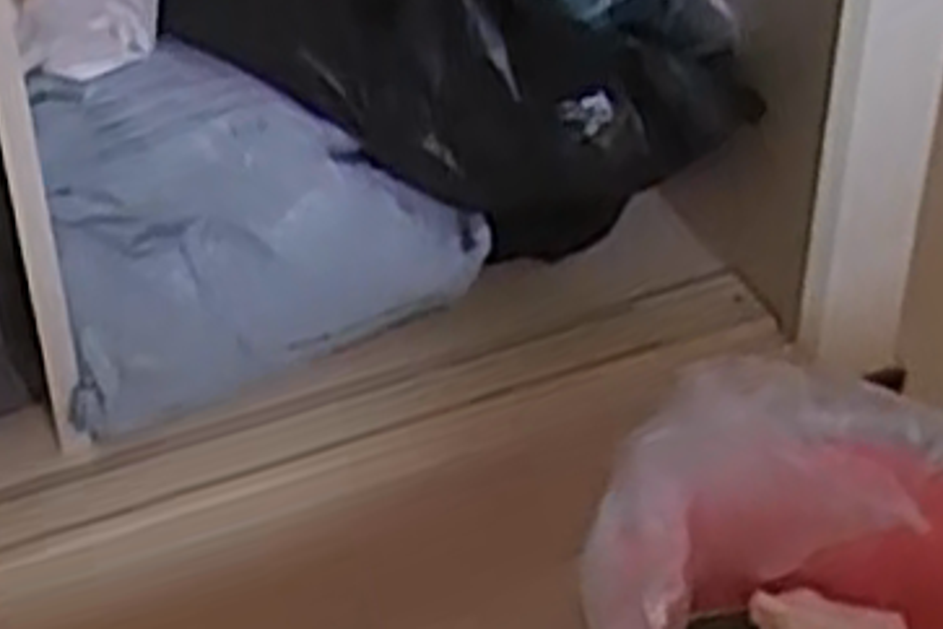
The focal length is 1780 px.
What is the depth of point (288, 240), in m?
1.107
